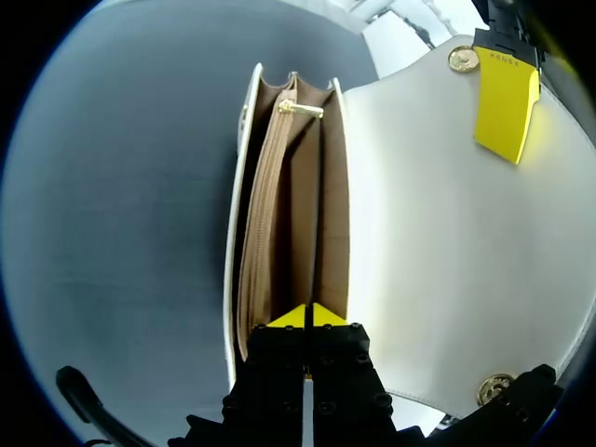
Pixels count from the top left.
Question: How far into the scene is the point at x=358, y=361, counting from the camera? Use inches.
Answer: 2.5 inches

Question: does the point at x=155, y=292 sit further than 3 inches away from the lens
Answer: yes

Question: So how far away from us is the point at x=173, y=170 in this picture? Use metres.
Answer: 0.156 metres

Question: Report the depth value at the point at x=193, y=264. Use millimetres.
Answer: 165 millimetres

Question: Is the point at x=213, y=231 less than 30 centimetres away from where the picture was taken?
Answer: yes

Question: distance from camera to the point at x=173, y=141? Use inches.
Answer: 6.1 inches

